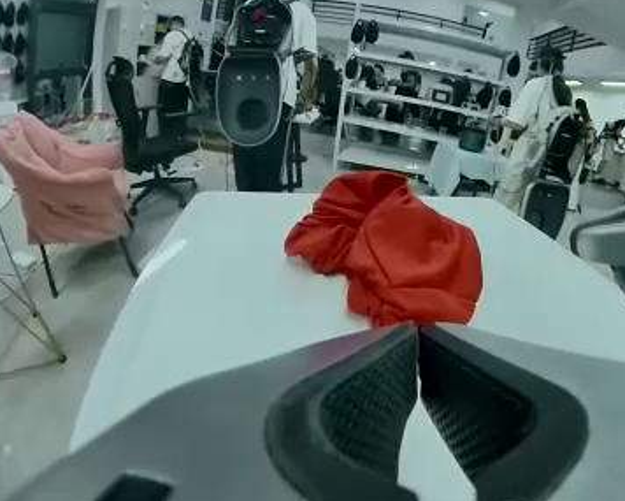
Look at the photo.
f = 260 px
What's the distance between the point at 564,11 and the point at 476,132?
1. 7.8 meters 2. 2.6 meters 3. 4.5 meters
2. 2.6 meters
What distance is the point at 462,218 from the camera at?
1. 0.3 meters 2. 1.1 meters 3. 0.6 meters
3. 0.6 meters
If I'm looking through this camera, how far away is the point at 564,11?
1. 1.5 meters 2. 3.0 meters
1. 1.5 meters
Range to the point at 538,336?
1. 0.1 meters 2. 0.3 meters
2. 0.3 meters
